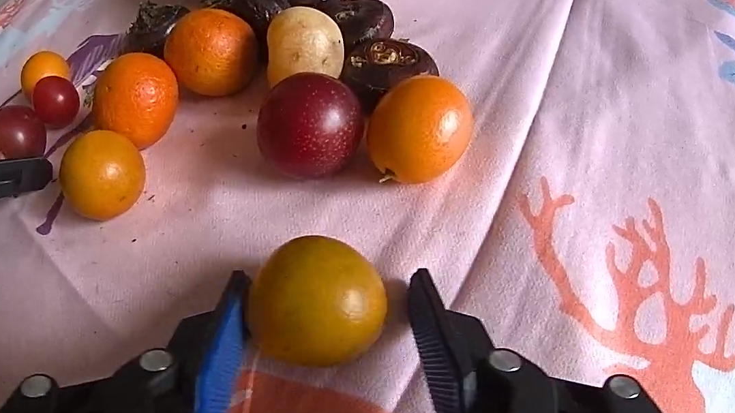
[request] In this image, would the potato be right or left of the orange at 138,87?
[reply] right
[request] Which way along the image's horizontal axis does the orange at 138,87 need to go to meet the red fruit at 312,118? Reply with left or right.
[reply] right
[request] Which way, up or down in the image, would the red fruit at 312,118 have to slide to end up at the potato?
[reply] up
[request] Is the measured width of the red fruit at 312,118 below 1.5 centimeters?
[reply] no
